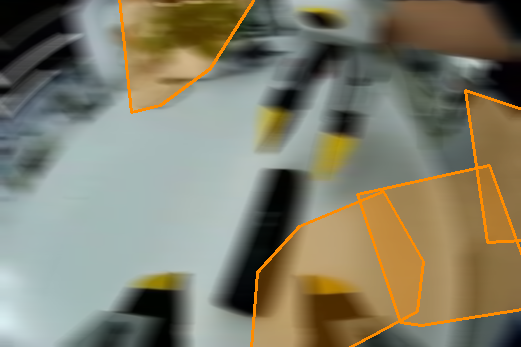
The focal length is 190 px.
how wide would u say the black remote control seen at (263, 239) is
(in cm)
4.2cm
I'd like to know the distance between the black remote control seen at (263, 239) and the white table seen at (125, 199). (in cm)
22.2cm
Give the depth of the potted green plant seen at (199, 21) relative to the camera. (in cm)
36.7cm
